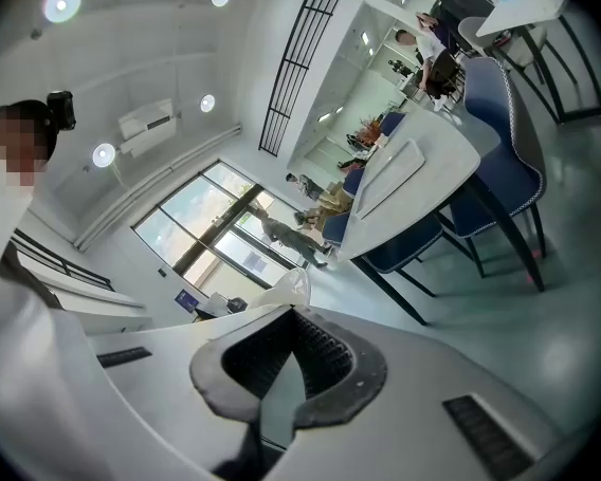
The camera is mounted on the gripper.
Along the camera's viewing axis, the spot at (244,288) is 356 cm out.
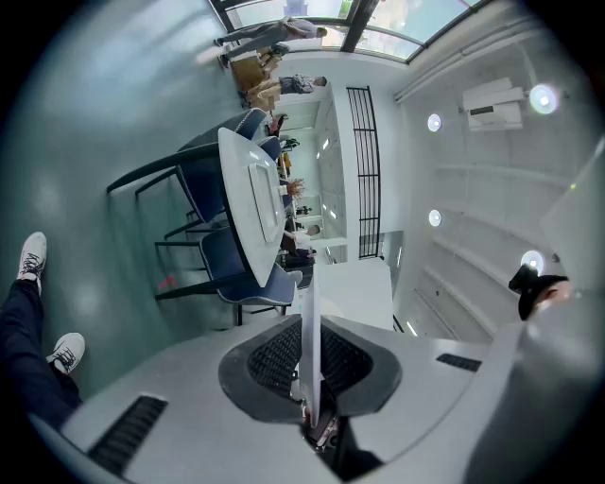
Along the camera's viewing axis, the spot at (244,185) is 50 cm out.
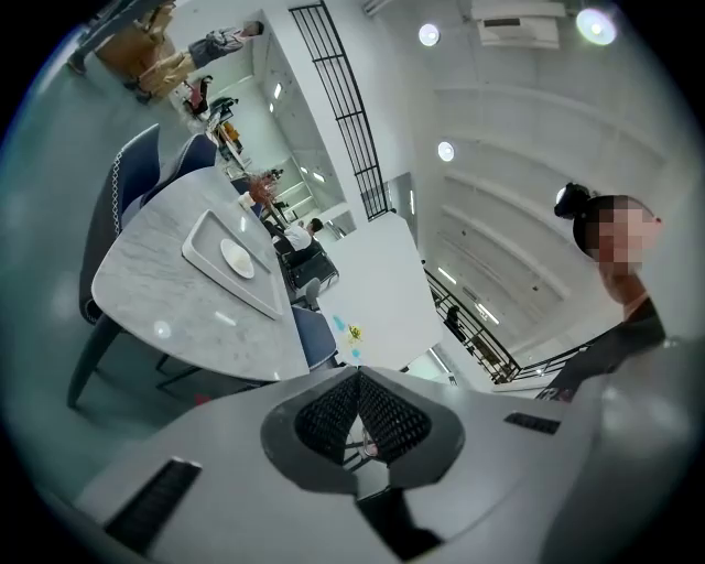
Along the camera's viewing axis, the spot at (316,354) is 74 cm out.
